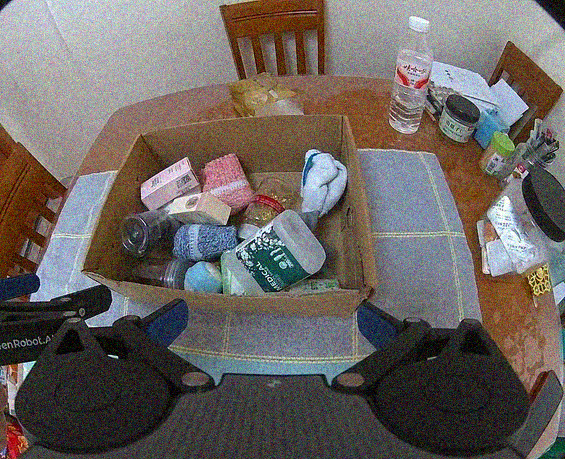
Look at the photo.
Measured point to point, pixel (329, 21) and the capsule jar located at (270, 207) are 37.8 in apart.
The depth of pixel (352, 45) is 32.7 in.
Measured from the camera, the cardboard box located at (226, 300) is 8.6 in away.
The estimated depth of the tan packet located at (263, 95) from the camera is 16.1 in.
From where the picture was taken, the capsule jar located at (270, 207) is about 12.4 in away.
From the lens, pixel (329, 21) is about 29.4 in away.
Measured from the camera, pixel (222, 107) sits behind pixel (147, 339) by 17.1 in.
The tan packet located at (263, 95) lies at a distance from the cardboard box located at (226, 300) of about 14.1 in.
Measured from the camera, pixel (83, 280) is 13.6 in away.
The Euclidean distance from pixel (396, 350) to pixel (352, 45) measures 46.4 in.
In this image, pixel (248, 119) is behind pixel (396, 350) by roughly 9.3 in.
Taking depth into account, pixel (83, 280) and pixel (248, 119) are 14.1 in apart.
